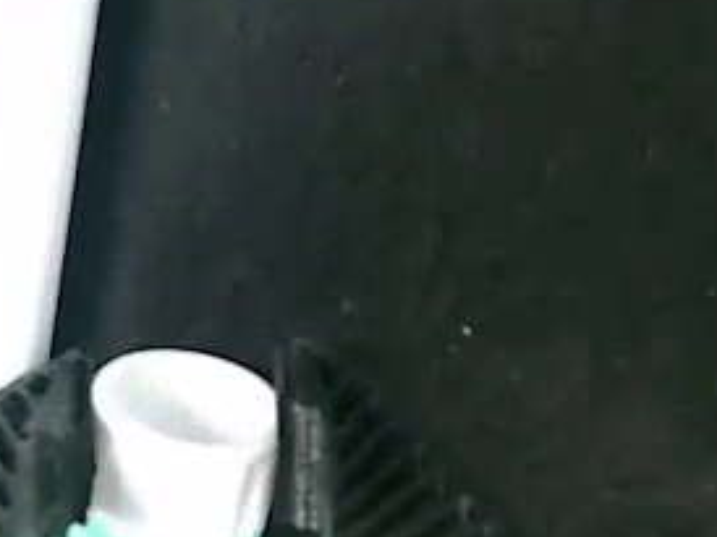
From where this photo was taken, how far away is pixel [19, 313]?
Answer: The depth is 0.115 metres.
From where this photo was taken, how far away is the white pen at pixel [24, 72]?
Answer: The depth is 0.107 metres.
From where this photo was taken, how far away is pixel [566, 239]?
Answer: The depth is 0.126 metres.
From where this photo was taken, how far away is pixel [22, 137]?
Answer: The depth is 0.109 metres.
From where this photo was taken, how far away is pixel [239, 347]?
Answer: The depth is 0.129 metres.
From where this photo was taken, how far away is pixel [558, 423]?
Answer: The depth is 0.134 metres.
